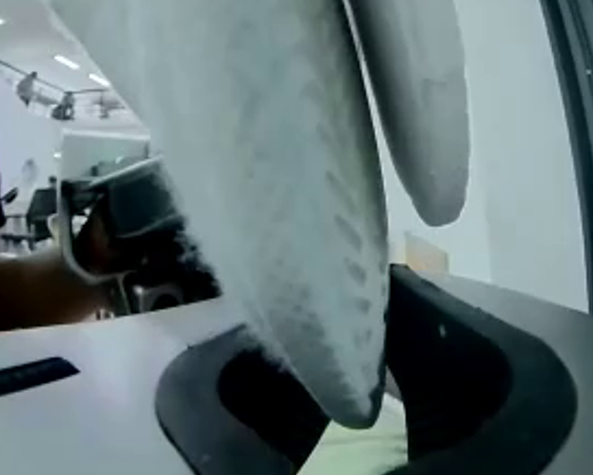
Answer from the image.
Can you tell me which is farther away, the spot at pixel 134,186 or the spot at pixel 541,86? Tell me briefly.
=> My answer is the spot at pixel 541,86.
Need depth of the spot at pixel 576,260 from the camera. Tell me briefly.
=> It's about 23.7 in away.
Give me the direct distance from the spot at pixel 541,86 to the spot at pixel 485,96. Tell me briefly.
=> The distance is about 6.0 in.
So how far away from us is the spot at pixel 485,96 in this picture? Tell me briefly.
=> It's 22.6 in away.
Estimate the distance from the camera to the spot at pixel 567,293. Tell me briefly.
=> I'd say 24.3 in.
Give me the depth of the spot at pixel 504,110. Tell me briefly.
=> The camera is 22.5 in from the spot at pixel 504,110.
